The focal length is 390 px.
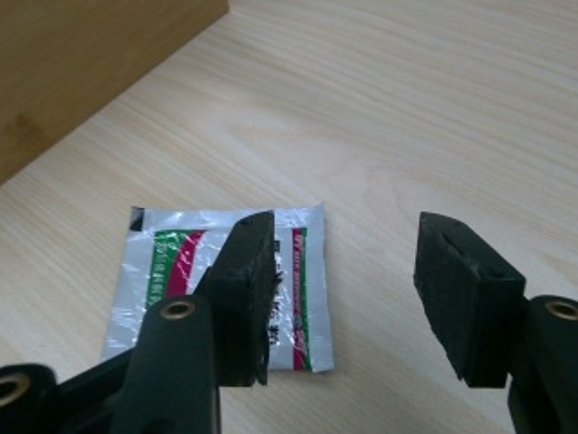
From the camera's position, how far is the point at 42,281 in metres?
0.173

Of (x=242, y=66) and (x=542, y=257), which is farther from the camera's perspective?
(x=242, y=66)

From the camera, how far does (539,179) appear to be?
17.3 cm

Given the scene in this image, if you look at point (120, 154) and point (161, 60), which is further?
point (161, 60)

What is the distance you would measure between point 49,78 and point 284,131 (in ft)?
0.380

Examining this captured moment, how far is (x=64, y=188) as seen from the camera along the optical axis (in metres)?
0.198

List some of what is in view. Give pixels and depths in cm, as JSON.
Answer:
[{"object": "tea packet", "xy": [165, 272], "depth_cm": 16.5}, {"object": "table", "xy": [474, 109], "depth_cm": 20.0}]

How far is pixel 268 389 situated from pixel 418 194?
0.342 feet

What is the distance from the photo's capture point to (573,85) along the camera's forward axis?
0.202 metres

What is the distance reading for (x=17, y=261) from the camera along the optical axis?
7.05 inches

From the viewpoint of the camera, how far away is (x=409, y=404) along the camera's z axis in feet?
0.434

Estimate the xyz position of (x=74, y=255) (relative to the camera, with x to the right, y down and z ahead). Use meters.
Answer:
(-0.094, 0.017, 0.178)

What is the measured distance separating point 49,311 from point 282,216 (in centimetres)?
10.3

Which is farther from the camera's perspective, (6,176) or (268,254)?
(6,176)

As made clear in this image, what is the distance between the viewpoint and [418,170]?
18.3 cm

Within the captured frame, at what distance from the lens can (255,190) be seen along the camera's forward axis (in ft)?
0.611

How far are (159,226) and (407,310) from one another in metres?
0.111

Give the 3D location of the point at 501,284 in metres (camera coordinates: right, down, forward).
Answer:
(0.038, 0.012, 0.067)
